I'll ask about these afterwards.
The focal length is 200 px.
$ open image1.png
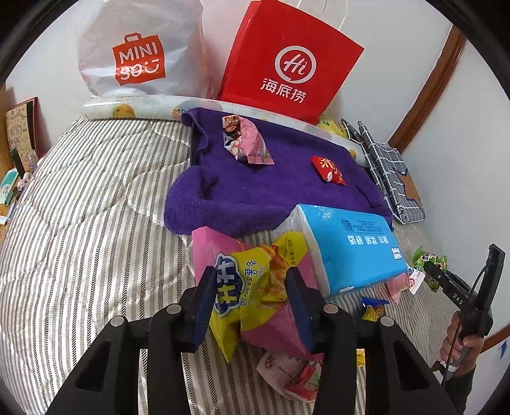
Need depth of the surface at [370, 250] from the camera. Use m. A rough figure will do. Somewhere near 0.17 metres.
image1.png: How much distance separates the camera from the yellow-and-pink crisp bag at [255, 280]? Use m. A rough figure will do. It's roughly 0.12 metres from the lens.
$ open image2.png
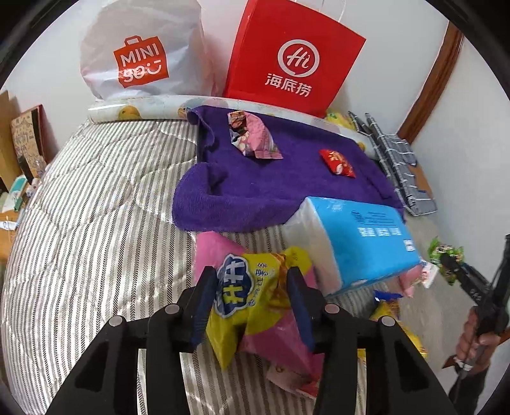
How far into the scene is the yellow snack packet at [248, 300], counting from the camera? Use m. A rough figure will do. The depth is 0.10 metres.
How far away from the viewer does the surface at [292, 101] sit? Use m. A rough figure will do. That's 0.35 metres.
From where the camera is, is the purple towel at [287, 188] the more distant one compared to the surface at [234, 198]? yes
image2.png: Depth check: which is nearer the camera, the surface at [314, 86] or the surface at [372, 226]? The surface at [372, 226], by the look of it.
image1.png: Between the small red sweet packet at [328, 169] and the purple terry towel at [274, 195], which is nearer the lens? The purple terry towel is closest.
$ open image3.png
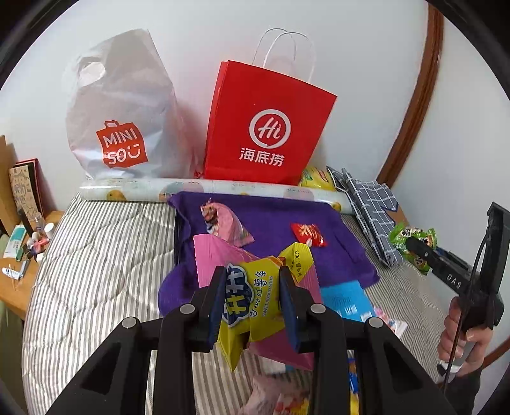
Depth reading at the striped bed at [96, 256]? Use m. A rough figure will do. The depth is 0.22 metres.
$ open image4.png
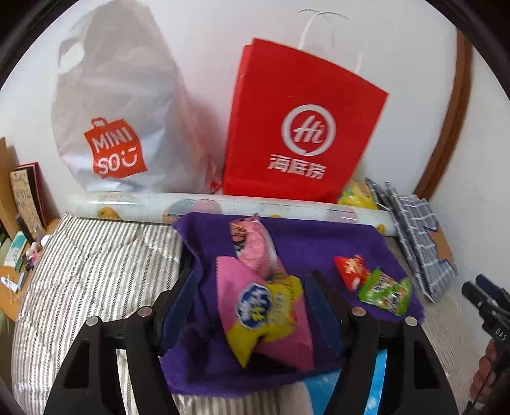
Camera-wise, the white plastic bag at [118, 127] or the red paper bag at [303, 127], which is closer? The white plastic bag sits closer.
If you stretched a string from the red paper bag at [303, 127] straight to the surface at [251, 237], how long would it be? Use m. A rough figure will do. They're about 0.18 metres apart.
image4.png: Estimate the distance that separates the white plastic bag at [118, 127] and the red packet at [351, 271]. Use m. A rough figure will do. It comes to 0.36 metres.
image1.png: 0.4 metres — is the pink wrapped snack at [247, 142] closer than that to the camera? yes
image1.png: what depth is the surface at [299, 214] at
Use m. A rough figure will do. I'd say 0.17 metres.
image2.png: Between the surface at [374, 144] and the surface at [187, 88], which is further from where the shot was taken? Looks like the surface at [374, 144].
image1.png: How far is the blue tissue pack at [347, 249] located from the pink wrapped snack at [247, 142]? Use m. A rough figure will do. I get 0.17 metres.
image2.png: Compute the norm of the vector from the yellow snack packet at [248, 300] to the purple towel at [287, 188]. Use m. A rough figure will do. They're about 0.18 metres apart.
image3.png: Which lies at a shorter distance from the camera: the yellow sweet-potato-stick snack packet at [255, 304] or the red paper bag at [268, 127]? It's the yellow sweet-potato-stick snack packet.
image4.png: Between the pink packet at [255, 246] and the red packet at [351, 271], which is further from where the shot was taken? The red packet, it's more distant.
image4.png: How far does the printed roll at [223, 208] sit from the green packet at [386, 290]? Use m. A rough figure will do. Around 0.25 metres, point to point.
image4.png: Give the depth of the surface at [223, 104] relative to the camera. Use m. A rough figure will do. Estimated at 0.32 metres.
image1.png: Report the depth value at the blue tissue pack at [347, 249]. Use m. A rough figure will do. It's about 0.16 metres away.
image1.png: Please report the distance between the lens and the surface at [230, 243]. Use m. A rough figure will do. About 0.14 metres.
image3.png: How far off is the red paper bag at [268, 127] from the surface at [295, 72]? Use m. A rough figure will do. Close to 0.21 metres.
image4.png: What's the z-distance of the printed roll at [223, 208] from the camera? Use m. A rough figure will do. 0.26 metres from the camera.
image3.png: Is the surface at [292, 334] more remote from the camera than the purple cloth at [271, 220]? no
